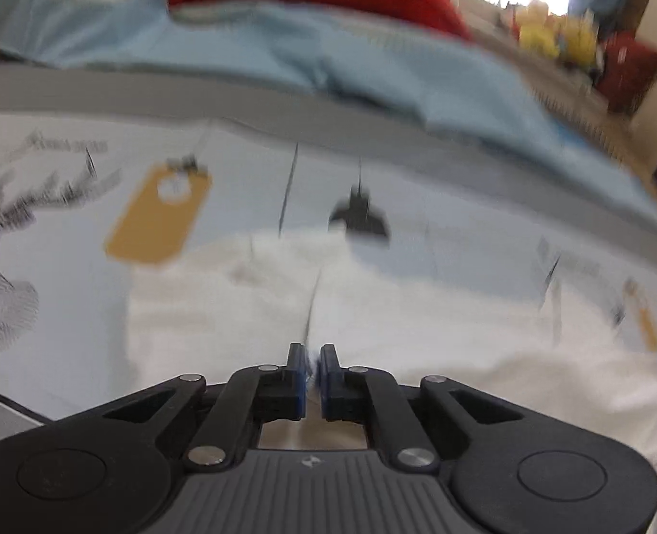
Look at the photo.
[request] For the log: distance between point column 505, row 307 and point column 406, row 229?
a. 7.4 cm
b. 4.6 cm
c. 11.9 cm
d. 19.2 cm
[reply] c. 11.9 cm
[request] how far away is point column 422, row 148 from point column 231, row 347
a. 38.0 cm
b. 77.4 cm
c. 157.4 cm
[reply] a. 38.0 cm
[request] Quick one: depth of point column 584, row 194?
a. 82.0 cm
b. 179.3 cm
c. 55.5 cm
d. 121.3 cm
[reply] c. 55.5 cm
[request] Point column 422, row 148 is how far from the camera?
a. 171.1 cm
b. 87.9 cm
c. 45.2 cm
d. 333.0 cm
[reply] c. 45.2 cm
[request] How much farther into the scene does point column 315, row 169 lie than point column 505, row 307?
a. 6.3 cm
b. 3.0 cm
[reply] a. 6.3 cm
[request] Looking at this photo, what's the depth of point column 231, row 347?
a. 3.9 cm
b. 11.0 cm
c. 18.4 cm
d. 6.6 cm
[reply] c. 18.4 cm
